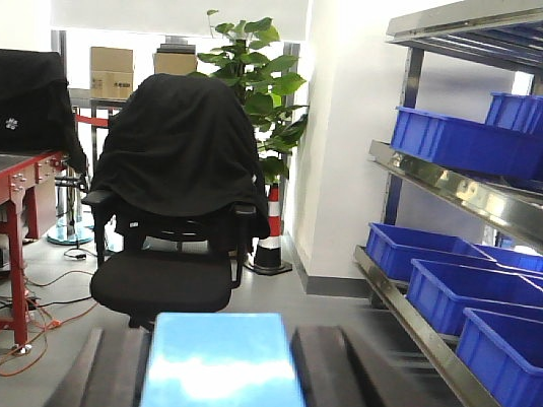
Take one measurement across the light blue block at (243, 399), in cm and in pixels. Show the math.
Physical size ≈ 2.7 cm
Edge pixels: (140, 399), (304, 399)
Size in the image = 304 − 140 = 164 px
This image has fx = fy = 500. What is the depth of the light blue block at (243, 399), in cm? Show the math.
Distance = focal length × physical size / size in the image = 500 × 2.7 / 164 = 8.2 cm
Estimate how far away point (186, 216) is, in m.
1.897
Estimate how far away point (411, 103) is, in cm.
227.6
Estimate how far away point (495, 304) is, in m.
1.546
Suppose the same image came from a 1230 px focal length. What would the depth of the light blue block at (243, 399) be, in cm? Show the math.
Distance = focal length × physical size / size in the image = 1230 × 2.7 / 164 = 20.2 cm
